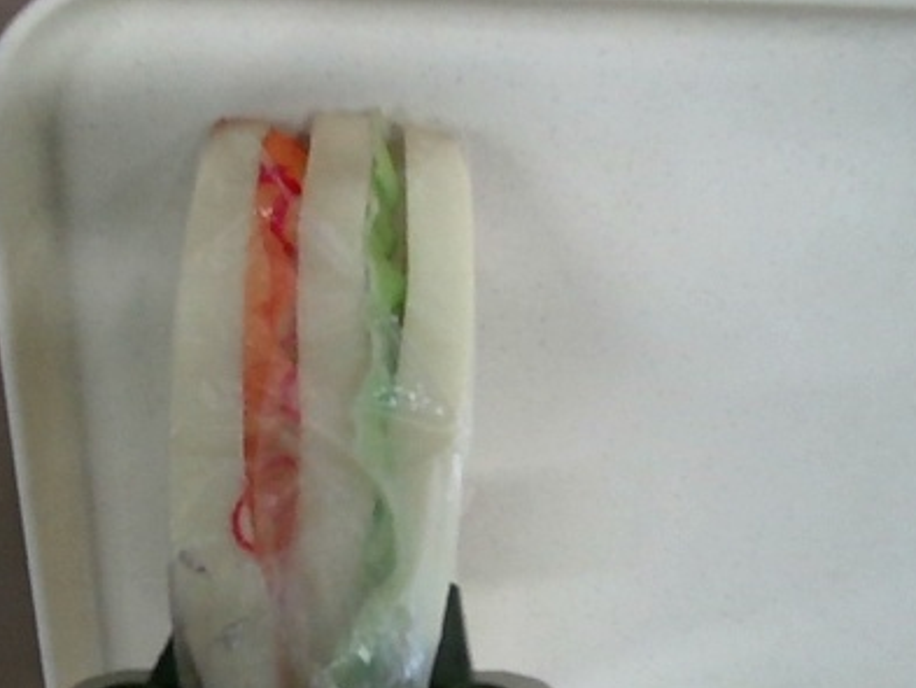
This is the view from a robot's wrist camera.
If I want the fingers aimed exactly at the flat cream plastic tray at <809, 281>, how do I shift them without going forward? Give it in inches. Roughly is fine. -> Move the gripper 4 inches to the right and 2 inches up.
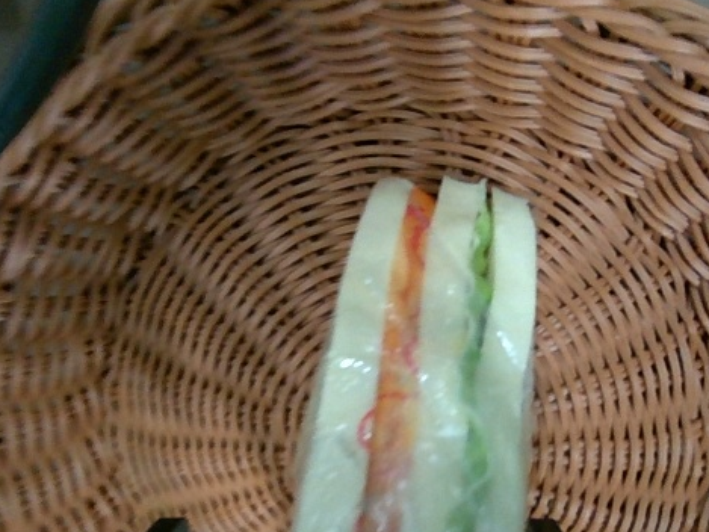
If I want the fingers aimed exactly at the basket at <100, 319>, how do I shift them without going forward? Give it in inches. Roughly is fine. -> Move the gripper 4 inches to the left and 2 inches up.
